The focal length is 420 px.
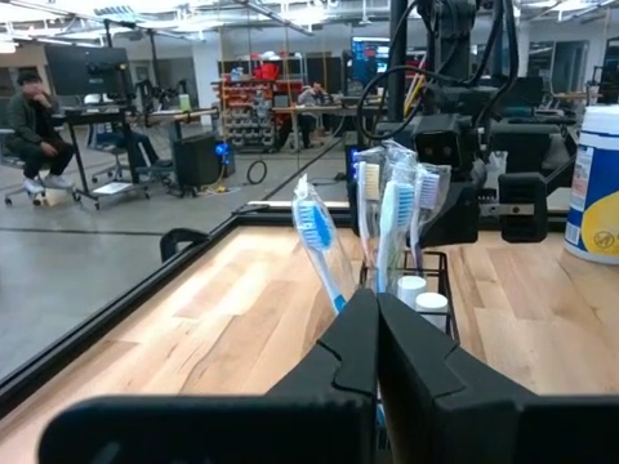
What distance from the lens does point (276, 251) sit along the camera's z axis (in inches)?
30.03

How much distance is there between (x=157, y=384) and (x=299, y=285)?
251mm

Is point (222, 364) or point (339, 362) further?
point (222, 364)

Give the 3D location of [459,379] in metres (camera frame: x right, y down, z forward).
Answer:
(0.023, 0.022, 0.061)

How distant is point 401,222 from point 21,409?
40.6cm

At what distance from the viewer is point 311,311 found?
56.2 cm

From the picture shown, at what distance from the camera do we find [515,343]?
1.529ft

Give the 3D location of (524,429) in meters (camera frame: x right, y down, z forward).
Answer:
(0.019, 0.018, 0.036)

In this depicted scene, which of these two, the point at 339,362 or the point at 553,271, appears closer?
the point at 339,362

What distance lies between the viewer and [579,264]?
2.098 ft

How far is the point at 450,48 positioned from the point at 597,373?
411mm

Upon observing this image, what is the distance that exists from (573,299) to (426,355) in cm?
59.0

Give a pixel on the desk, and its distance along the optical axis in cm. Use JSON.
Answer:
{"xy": [230, 316], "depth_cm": 56.1}

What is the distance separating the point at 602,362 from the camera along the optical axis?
0.422 m

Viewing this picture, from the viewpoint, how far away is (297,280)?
650 mm

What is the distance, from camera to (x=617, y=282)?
0.579m

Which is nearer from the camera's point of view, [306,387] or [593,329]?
[306,387]

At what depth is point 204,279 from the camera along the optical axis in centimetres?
67.4
